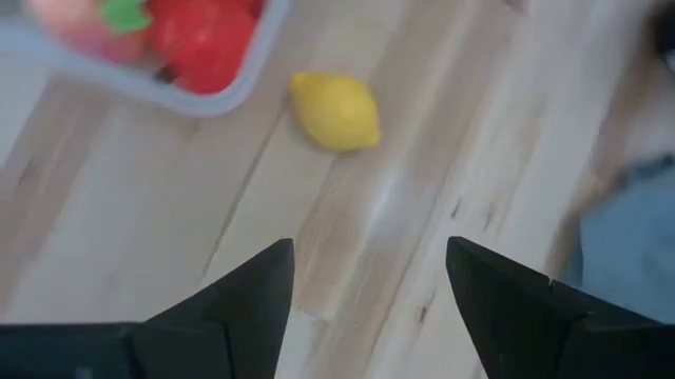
Query: width check, the yellow lemon seen at (x=333, y=101) vs 19 mm: is it wider
Result: yes
